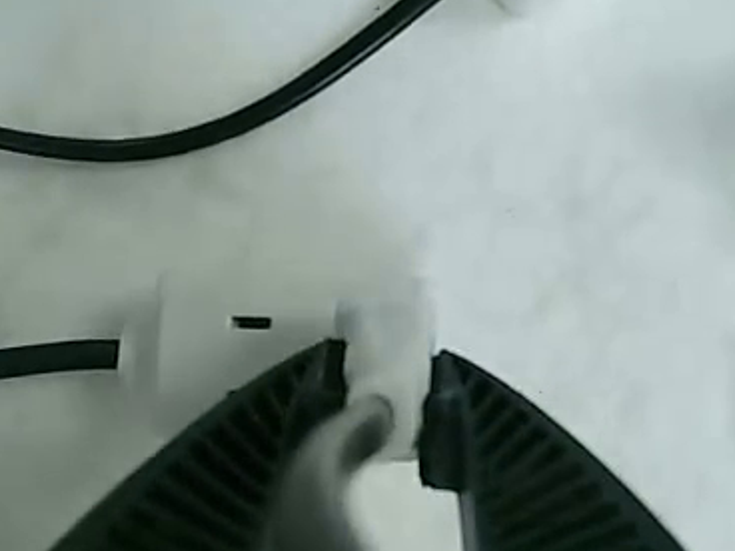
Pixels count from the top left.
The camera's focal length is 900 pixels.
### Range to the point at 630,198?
The point at 630,198 appears at a camera distance of 7.2 in.

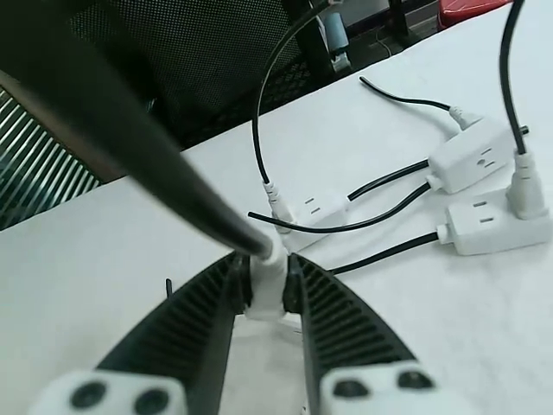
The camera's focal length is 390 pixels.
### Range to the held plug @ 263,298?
The held plug @ 263,298 appears at a camera distance of 5.0 in.

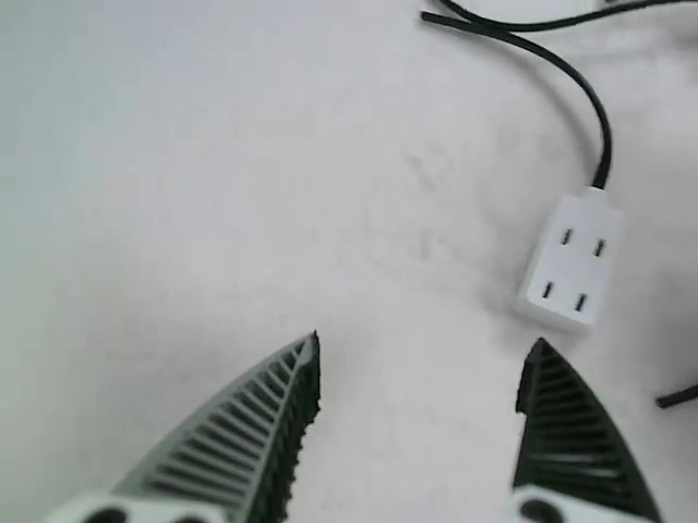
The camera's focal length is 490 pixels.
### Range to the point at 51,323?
The point at 51,323 appears at a camera distance of 10.2 in.

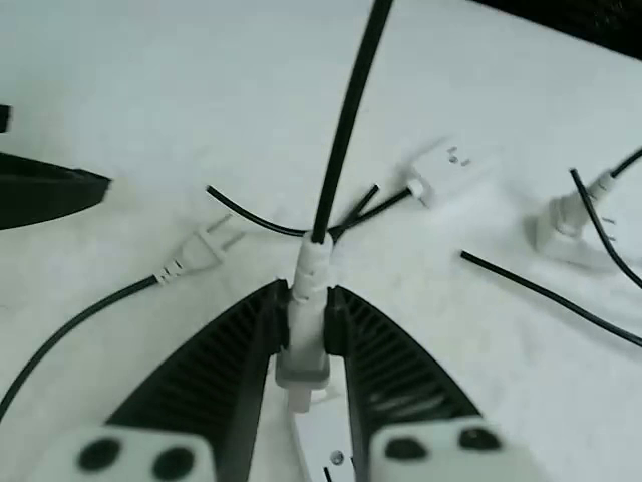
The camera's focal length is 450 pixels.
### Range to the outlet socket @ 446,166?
The outlet socket @ 446,166 appears at a camera distance of 11.1 in.

